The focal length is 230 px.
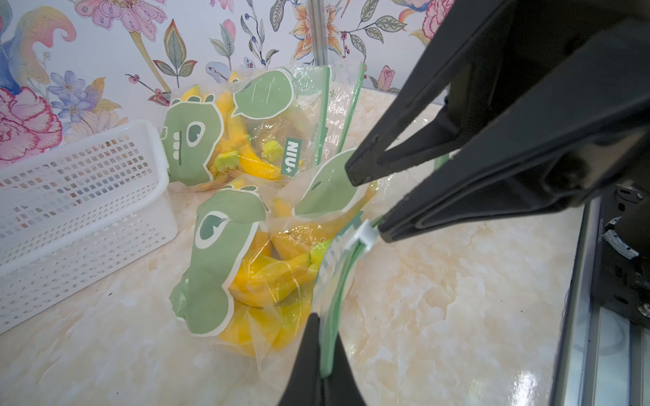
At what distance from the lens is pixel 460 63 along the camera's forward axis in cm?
7.7

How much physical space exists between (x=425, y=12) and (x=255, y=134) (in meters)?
0.498

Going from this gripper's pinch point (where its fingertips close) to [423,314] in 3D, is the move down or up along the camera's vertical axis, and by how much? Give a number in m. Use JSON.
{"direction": "down", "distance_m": 0.074}

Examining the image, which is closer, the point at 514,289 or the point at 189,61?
the point at 514,289

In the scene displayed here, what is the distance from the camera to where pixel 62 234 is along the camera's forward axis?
15.72 inches

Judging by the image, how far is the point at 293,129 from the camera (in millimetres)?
390

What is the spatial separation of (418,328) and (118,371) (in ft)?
1.105

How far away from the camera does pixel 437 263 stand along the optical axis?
294 mm

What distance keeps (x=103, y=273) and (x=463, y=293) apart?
1.575 ft

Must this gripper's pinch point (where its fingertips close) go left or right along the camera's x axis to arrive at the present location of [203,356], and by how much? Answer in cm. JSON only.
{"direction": "left", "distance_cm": 13.3}

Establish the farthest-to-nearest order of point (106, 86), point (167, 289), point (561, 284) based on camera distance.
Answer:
point (106, 86), point (167, 289), point (561, 284)

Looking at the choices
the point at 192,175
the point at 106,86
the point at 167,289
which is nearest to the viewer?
the point at 167,289

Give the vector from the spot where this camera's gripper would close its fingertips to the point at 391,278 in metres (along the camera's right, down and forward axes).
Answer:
(0.088, 0.046, 0.193)

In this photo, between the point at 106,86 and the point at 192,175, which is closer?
the point at 192,175

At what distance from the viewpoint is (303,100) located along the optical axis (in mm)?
410

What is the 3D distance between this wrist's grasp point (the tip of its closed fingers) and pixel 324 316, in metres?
0.012

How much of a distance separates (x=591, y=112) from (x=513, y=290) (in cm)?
29.2

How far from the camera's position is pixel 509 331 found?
238 mm

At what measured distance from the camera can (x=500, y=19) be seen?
0.072 meters

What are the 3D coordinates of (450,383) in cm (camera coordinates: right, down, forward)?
(12.2, 16.6, 21.6)

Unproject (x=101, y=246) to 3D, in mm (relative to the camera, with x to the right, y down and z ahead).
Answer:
(-278, 58, 287)

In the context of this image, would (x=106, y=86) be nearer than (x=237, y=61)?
Yes

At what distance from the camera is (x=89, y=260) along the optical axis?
0.956ft

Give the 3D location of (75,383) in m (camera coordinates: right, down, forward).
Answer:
(-0.273, 0.194, 0.252)

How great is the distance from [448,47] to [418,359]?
0.259 meters

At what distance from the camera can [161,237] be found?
345mm

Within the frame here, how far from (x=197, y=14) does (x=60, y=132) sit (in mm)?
348
